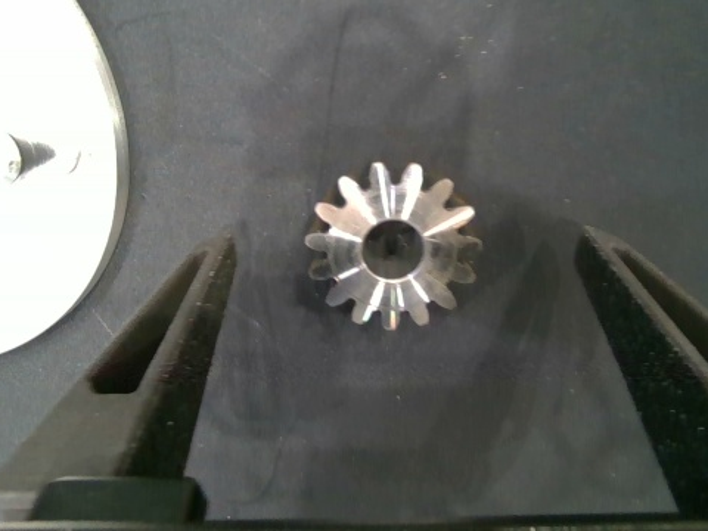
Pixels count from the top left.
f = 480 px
The depth gap between the gear near x=391, y=247 and the farther pixel x=521, y=335 is 2 cm.
In the real scene, the gear near x=391, y=247 and pixel x=191, y=192 are separated by 6 cm, point to point.
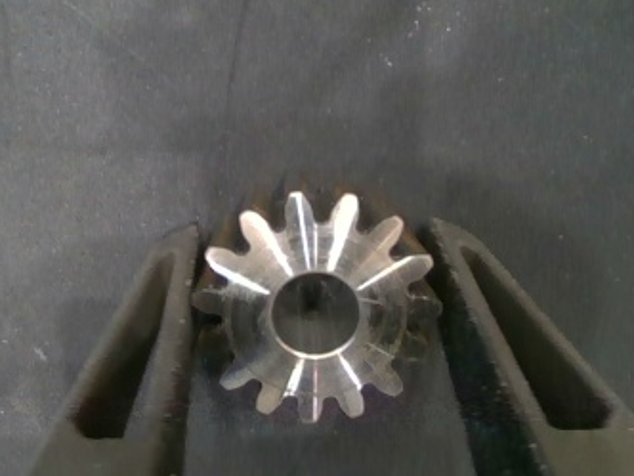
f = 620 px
In the real scene, pixel x=262, y=289 and pixel x=445, y=142 are separated by 5 cm, point to point.
